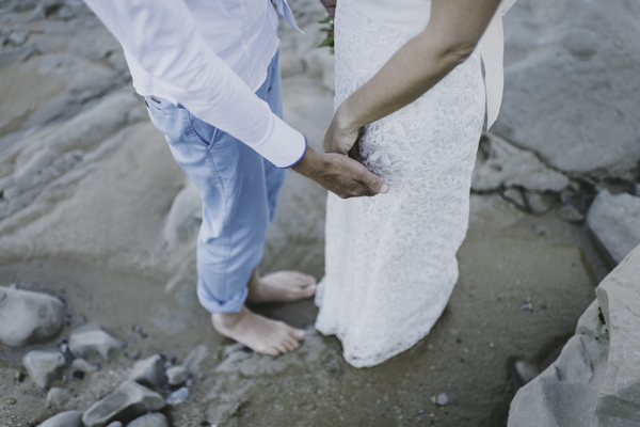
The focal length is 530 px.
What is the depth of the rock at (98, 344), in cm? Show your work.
Opposite edges: (68, 339), (122, 345)
True size ≈ 21.5 cm
Size in the image = √((122 − 68)² + (345 − 339)²) = 54 px
Depth = focal length × true size ÷ size in the image = 530 × 21.5 ÷ 54 = 211.0 cm
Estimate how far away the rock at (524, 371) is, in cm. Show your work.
Opposite edges: (521, 359), (521, 386)
True size ≈ 10.2 cm
Size in the image = 386 − 359 = 27 px
Depth = focal length × true size ÷ size in the image = 530 × 10.2 ÷ 27 = 200.2 cm
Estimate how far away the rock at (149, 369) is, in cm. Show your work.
Opposite edges: (128, 377), (166, 377)
True size ≈ 14.6 cm
Size in the image = 166 − 128 = 38 px
Depth = focal length × true size ÷ size in the image = 530 × 14.6 ÷ 38 = 203.6 cm
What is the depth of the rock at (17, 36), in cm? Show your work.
Opposite edges: (8, 37), (27, 37)
True size ≈ 12.8 cm
Size in the image = 27 − 8 = 19 px
Depth = focal length × true size ÷ size in the image = 530 × 12.8 ÷ 19 = 357.1 cm
